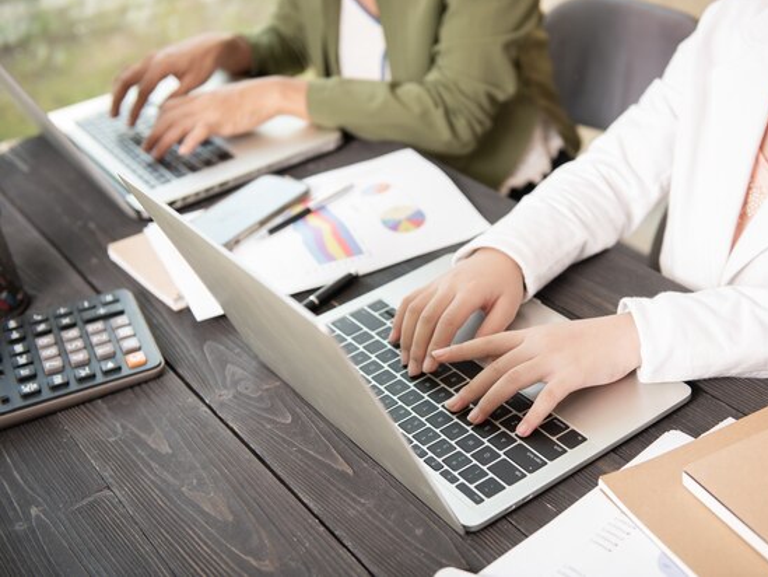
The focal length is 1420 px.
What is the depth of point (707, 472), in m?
0.962
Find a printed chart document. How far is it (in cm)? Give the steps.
Location: (347, 230)
Edge pixels: (176, 283), (459, 193)
Size in the image = sqrt((459 - 176)**2 + (283 - 193)**2) = 297 px
Physical size ~ 27.3 cm
Distance from the camera = focal length * physical size / size in the image = 1420 * 27.3 / 297 = 130.5 cm
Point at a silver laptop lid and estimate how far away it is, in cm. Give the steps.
Location: (300, 353)
Edge pixels: (121, 177), (462, 532)
Size in the image = sqrt((462 - 121)**2 + (532 - 177)**2) = 492 px
Physical size ~ 34.8 cm
Distance from the camera = focal length * physical size / size in the image = 1420 * 34.8 / 492 = 100.4 cm
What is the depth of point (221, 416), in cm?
110.8
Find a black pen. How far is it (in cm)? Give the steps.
Location: (309, 207)
Edge pixels: (267, 234), (351, 184)
Size in the image = sqrt((351 - 267)**2 + (234 - 184)**2) = 98 px
Physical size ~ 9.3 cm
Distance from the camera = focal length * physical size / size in the image = 1420 * 9.3 / 98 = 134.8 cm
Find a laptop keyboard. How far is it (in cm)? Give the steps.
Location: (442, 427)
Edge pixels: (330, 324), (532, 472)
Size in the image = sqrt((532 - 330)**2 + (472 - 324)**2) = 250 px
Physical size ~ 18.7 cm
Distance from the camera = focal length * physical size / size in the image = 1420 * 18.7 / 250 = 106.2 cm
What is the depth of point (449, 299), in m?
1.156
